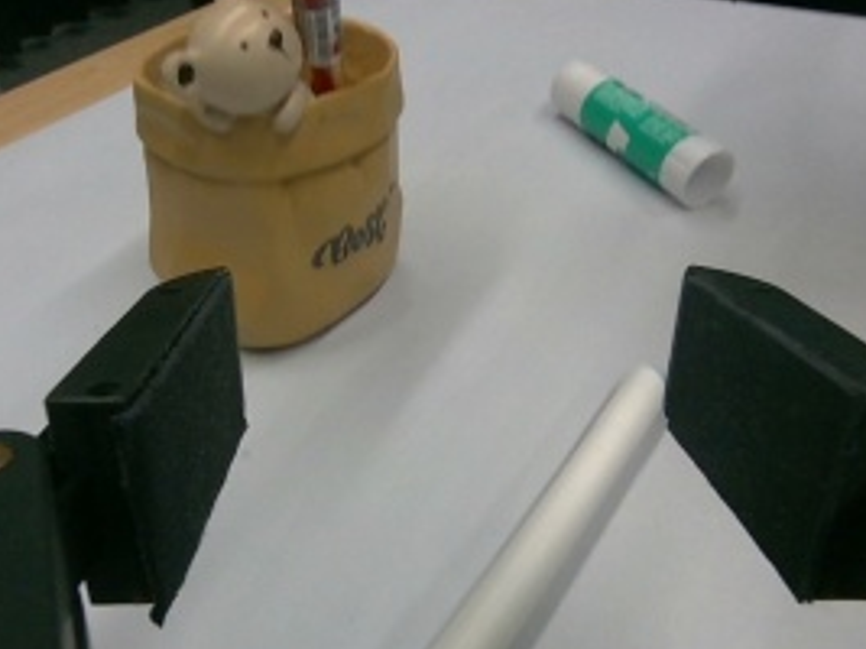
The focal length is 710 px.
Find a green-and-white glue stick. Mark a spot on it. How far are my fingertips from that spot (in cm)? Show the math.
Where the fingertips would meet: at (435, 317), depth ≈ 10.8 cm
Green-and-white glue stick: at (643, 131), depth ≈ 28.8 cm
Ahead = object depth - fingertip depth = 28.8 - 10.8 = 18.0 cm
Right of the fingertips ≈ 9.3 cm
Down from the fingertips ≈ -8.4 cm
Straight-line distance = √(ahead² + right² + down²) = √(18.0² + 9.3² + (-8.4)²) = 21.9 cm
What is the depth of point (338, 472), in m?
0.190
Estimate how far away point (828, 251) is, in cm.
26.1
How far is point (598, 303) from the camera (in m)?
0.241
